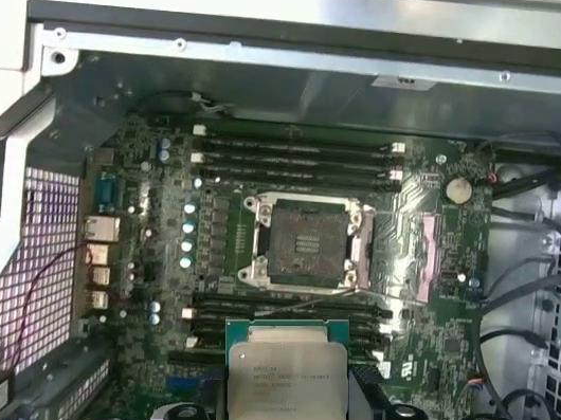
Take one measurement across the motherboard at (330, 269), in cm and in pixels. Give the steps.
Physical span ≈ 30.2 cm
Endpoints: (89, 268), (484, 271)
Apparent span = √((484 − 89)² + (271 − 268)²) = 395 px
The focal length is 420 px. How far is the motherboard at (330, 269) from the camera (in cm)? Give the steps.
Distance from the camera = focal length × physical span ÷ apparent span = 420 × 30.2 ÷ 395 = 32.1 cm
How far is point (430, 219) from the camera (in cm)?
32.7
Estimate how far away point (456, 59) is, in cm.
17.6
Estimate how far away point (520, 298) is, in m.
0.34
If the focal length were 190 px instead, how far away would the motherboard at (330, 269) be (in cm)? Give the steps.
Distance from the camera = focal length × physical span ÷ apparent span = 190 × 30.2 ÷ 395 = 14.5 cm
